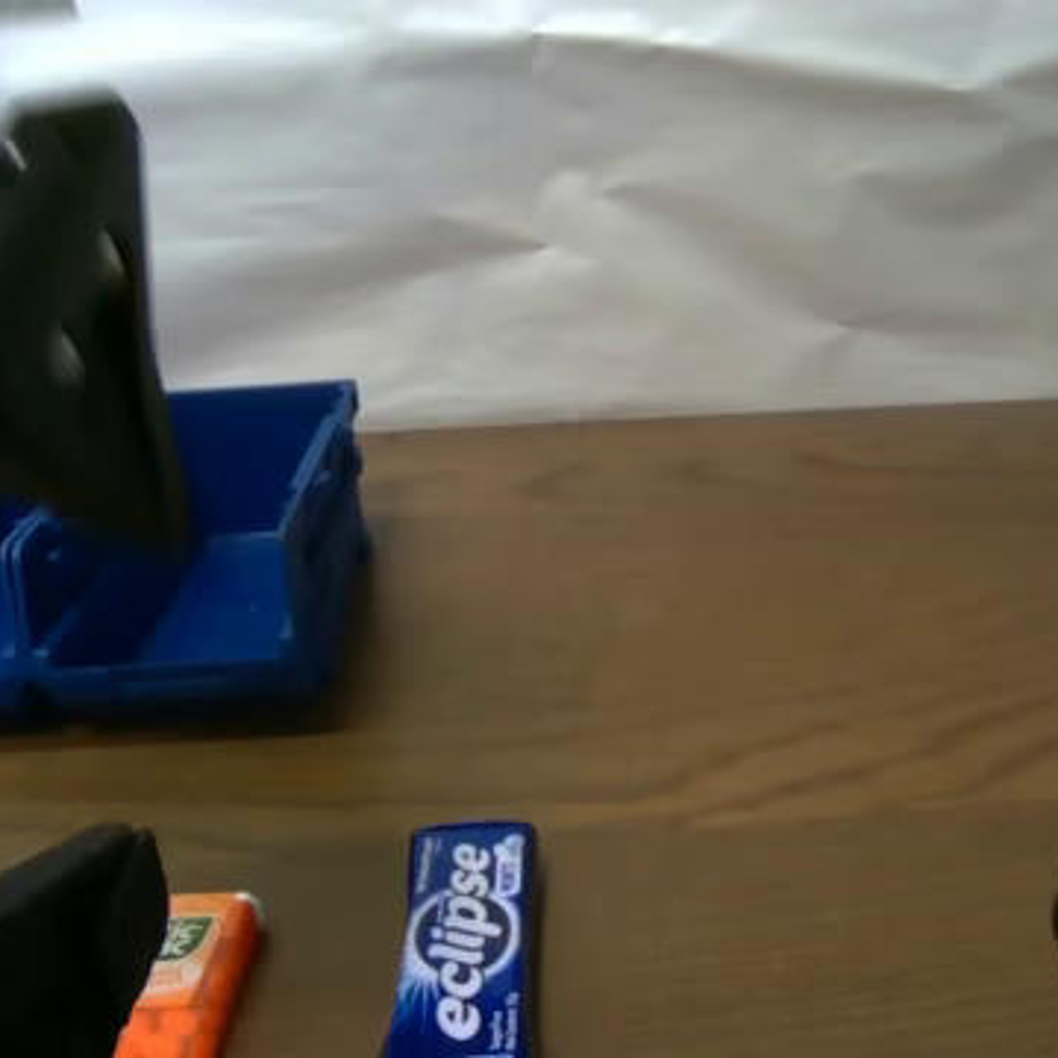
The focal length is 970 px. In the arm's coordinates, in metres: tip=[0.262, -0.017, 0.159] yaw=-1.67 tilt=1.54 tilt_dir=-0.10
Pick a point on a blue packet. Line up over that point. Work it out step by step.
Blue packet: at (471, 927)
Spot straight below the gripper: below the picture
Gap right in the picture ≈ -0.047 m
Gap up in the picture ≈ 0.103 m
Picture right, in the arm's axes = (cos(yaw), sin(yaw)) = (cos(-1.67), sin(-1.67)) = (-0.099, -0.995)
Picture up, in the arm's axes = (-sin(yaw), cos(yaw)) = (0.995, -0.099)
Move = gap right × picture right + gap up × picture up = -0.047 × (-0.099, -0.995) + 0.103 × (0.995, -0.099) = (0.107, 0.037) m
Goal = tip + move = (0.262, -0.017) + (0.107, 0.037) = (0.369, 0.020) m
Distance to move = √(0.107² + 0.037²) = 0.113 m
Lined up before moving (within 0.02 m)? 0.113 ≥ 0.02, so no
